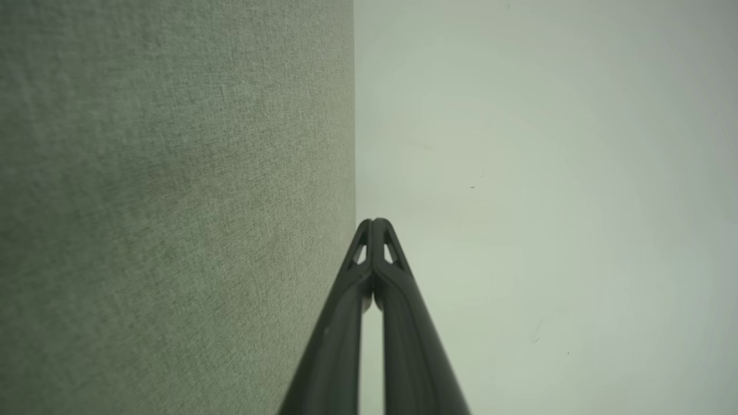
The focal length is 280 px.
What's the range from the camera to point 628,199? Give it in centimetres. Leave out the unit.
41.4
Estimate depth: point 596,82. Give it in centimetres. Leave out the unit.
37.9
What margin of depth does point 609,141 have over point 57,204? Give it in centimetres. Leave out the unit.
32.1
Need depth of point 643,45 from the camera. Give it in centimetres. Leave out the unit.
36.6
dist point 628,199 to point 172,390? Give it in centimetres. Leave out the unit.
57.3
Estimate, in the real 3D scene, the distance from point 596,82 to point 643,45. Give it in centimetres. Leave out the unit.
8.4
